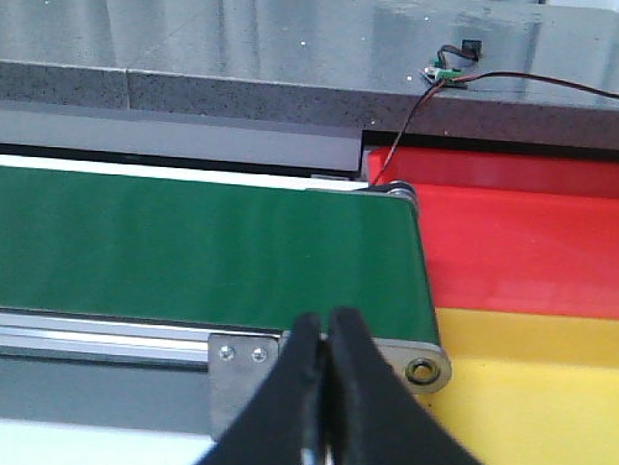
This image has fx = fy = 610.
The arm's lateral step to align the jaws with the red plastic tray near column 526, row 234 is 17.2 cm to the right.
The arm's lateral step to align the jaws with the adjoining yellow plastic tray near column 585, row 409 is 14.5 cm to the right.
In the wrist camera frame, the gripper points at the adjoining yellow plastic tray near column 585, row 409 by going down.
The remaining forward travel before the fingers are even with the red plastic tray near column 526, row 234 is 38.5 cm.
Along where the gripper points, the separation between its tips and the adjoining yellow plastic tray near column 585, row 409 is 18.5 cm.
